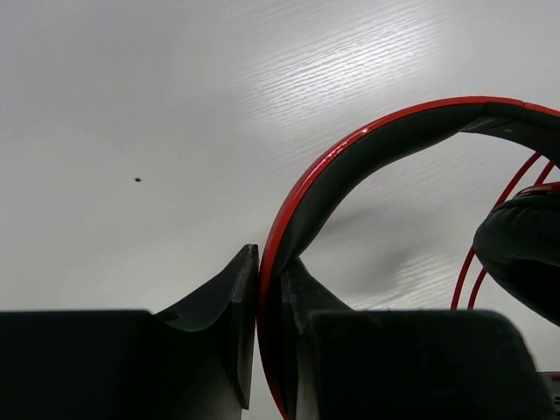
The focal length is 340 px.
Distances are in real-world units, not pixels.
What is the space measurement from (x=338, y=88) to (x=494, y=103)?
0.160 m

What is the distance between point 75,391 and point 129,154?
270 millimetres

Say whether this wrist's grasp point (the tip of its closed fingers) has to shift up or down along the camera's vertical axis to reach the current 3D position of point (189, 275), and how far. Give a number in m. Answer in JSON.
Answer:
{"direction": "down", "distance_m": 0.033}

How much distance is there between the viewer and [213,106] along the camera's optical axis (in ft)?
0.881

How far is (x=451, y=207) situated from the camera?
28.0 centimetres

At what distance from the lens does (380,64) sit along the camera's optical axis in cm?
26.8

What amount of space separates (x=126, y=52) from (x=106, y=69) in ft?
0.067

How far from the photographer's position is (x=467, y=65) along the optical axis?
270 mm

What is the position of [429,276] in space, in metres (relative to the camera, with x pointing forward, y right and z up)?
(0.285, 0.123, -0.051)

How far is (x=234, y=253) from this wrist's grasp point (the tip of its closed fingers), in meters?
0.135

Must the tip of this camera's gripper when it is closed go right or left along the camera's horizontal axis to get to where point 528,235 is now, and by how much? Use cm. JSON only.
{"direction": "right", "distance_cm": 10.4}

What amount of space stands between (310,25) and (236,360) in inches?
10.24

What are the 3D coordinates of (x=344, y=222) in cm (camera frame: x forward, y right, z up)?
(27.9, 5.0, -0.6)

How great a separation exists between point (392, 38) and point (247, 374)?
26.6cm

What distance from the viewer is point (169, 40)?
26.4 cm

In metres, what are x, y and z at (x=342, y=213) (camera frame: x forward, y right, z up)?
(0.278, 0.049, 0.002)

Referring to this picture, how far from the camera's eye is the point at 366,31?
0.266 meters

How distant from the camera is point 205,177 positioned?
27.3 centimetres

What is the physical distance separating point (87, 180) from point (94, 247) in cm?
5.4

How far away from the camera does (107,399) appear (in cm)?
3.1

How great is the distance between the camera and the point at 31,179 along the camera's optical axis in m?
0.270

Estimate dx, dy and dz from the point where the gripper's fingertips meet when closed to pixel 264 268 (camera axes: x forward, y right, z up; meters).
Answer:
(-0.034, 0.000, -0.002)
